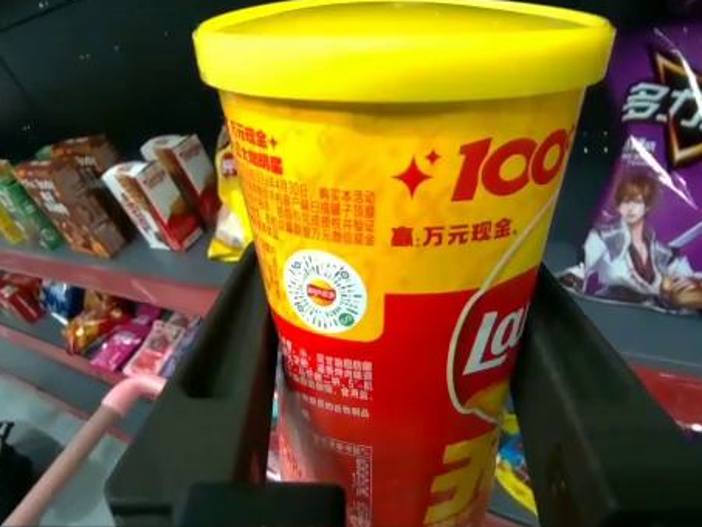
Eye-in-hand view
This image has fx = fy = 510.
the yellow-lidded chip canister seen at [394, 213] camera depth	6.7 cm
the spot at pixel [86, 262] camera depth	89.1 cm
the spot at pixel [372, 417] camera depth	8.8 cm
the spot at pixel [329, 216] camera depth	6.9 cm
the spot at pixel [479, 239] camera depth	7.1 cm
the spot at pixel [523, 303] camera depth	8.6 cm
